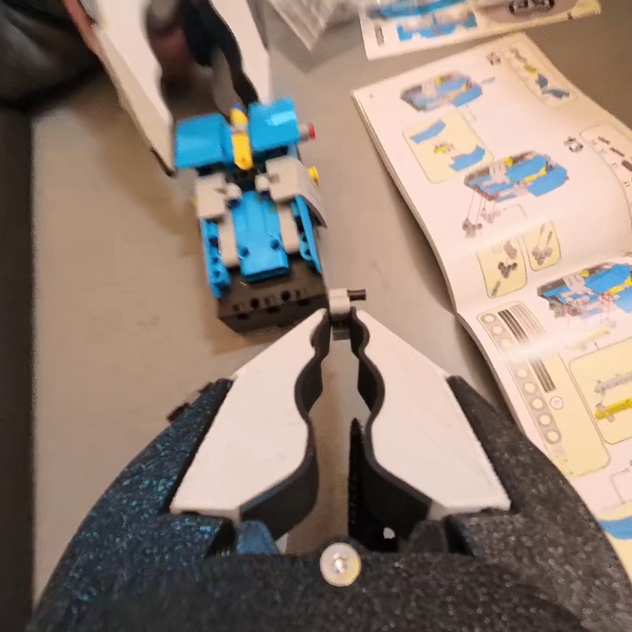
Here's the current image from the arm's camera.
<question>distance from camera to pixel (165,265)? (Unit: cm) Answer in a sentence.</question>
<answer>Pixel (165,265) appears at a camera distance of 23.8 centimetres.</answer>
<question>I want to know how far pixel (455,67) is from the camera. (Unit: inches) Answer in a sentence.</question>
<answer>Relative to the camera, pixel (455,67) sits at a depth of 9.9 inches.</answer>
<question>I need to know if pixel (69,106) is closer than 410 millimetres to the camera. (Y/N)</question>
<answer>Y</answer>
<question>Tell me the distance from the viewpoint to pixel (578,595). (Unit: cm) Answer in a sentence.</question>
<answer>Measured from the camera, pixel (578,595) is 4.4 centimetres away.</answer>
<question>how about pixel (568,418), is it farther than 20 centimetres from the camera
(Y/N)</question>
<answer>N</answer>
